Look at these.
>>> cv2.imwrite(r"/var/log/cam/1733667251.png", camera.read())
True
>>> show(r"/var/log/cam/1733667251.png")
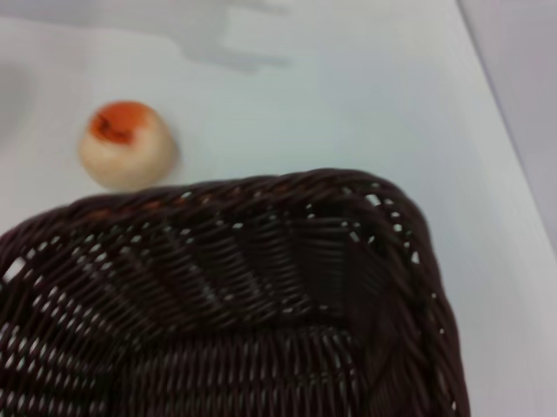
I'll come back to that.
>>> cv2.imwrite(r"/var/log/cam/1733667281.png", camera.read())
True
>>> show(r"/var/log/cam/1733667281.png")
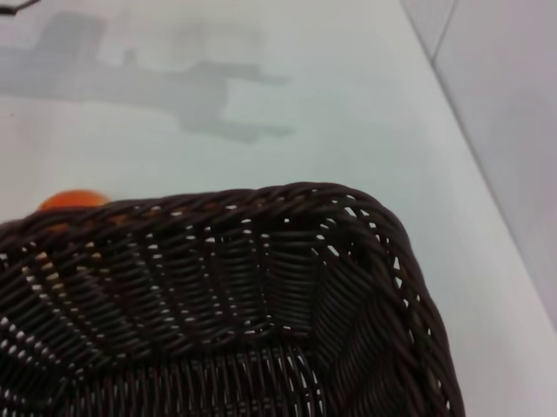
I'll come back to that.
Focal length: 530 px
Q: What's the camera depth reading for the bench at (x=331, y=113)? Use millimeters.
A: 470 mm
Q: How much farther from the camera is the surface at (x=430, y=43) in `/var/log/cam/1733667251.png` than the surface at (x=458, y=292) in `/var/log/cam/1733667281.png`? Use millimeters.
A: 124 mm
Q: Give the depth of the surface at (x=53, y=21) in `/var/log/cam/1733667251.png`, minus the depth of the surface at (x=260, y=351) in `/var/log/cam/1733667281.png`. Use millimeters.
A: 156 mm
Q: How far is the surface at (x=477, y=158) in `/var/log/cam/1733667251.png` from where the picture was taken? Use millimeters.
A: 428 mm
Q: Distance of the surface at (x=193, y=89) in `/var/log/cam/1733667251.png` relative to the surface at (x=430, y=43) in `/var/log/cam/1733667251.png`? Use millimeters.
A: 222 mm
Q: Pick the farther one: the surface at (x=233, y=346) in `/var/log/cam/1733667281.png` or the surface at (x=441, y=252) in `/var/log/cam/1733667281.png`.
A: The surface at (x=441, y=252) in `/var/log/cam/1733667281.png`
